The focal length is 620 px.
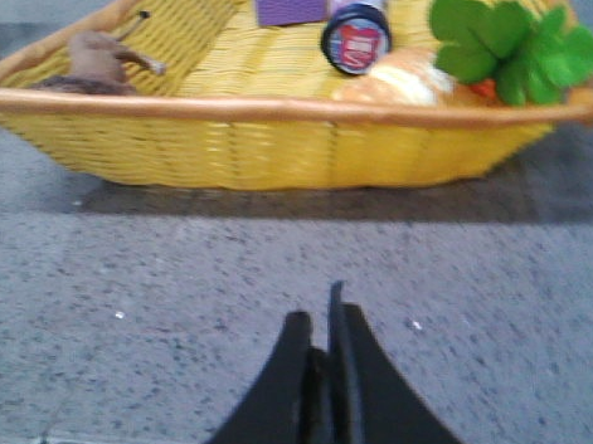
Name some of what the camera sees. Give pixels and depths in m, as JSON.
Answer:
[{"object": "yellow basket", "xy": [267, 145], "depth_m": 0.277}]

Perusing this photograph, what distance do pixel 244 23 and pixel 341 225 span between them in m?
0.32

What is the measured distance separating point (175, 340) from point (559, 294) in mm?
149

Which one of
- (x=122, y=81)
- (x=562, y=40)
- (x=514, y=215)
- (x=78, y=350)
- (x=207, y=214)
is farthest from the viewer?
(x=122, y=81)

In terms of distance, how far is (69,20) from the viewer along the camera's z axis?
65.3cm

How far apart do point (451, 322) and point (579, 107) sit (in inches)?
3.91

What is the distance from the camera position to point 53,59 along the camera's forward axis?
35.6 cm

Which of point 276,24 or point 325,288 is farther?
point 276,24

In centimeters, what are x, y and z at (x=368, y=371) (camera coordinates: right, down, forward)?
(1.0, 2.1, 8.9)

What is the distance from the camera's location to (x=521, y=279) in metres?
0.25

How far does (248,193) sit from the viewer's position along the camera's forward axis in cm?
32.5

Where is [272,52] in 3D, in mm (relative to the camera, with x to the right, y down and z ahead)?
(-19, -137, 496)

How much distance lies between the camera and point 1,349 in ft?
0.79

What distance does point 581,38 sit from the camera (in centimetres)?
25.0

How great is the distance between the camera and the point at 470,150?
27.2cm

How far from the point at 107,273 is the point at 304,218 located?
0.09m

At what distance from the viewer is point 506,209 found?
295 mm

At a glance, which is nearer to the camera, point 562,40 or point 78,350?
point 78,350
